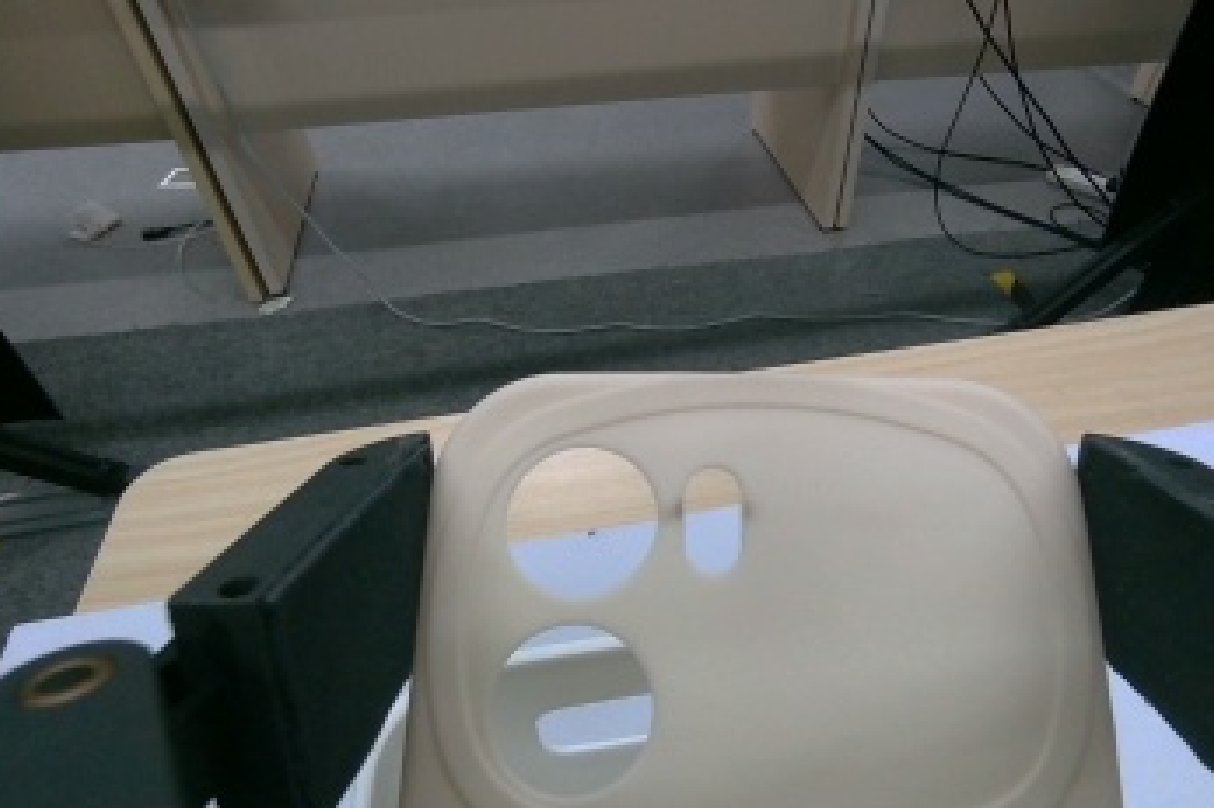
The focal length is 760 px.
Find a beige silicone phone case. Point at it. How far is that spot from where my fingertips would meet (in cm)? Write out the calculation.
Where the fingertips would meet: at (753, 470), depth: about 11.4 cm
Beige silicone phone case: at (865, 669), depth: about 8.8 cm
Forward = object depth - fingertip depth = 8.8 - 11.4 = -2.6 cm
Right of the fingertips: about 1.1 cm
Down from the fingertips: about 2.1 cm
Straight-line distance = sqrt(forward^2 + right^2 + down^2) = sqrt((-2.6)^2 + 1.1^2 + 2.1^2) = 3.5 cm
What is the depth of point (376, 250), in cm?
168.0
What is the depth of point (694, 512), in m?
0.31
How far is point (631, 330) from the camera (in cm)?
146.6
